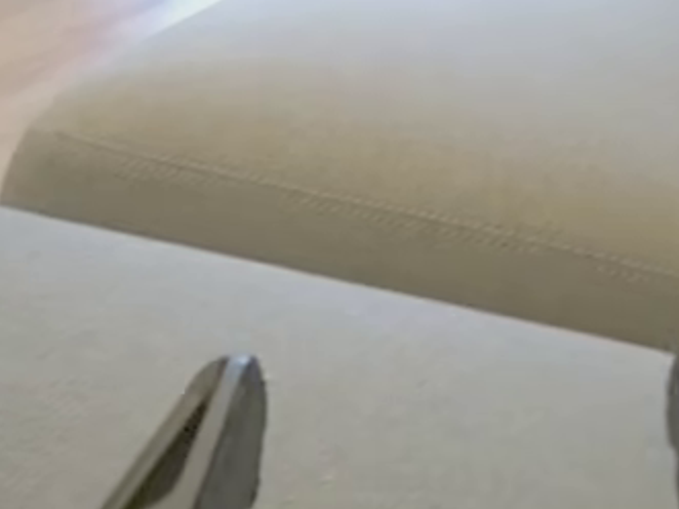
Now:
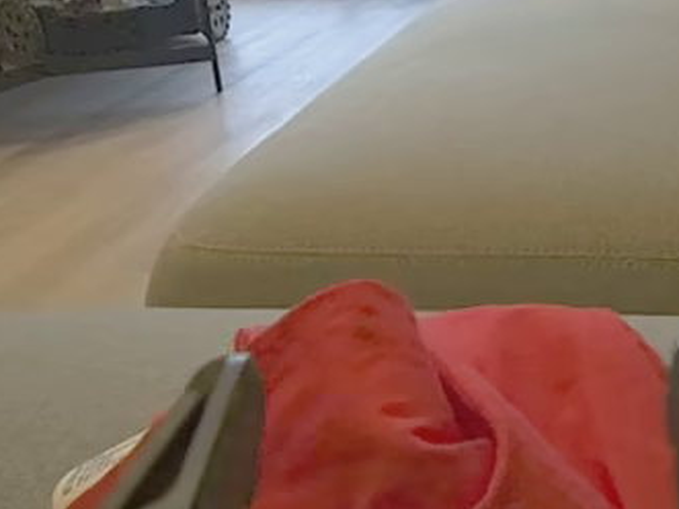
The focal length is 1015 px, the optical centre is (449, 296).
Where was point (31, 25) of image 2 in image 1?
out of view
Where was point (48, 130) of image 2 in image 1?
out of view
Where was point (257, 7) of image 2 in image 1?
out of view
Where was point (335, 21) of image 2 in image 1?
out of view
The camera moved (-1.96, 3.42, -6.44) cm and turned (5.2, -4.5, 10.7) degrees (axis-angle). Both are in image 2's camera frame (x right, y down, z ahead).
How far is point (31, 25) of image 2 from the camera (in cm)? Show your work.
Same point in image 1: out of view, so can't triangulate
Estimated depth ≈ 296.6 cm
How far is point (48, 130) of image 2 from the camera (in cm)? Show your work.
Same point in image 1: out of view, so can't triangulate
Estimated depth ≈ 233.9 cm
